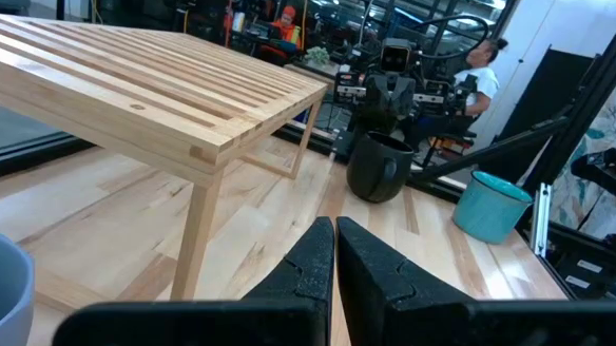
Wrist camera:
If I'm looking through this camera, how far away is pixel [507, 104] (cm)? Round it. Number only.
363
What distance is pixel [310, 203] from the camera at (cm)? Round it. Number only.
53
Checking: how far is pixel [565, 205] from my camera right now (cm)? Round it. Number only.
298
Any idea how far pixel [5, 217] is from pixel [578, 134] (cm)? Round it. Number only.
89
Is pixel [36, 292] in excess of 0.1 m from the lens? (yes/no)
yes
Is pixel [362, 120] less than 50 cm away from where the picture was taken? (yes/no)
no
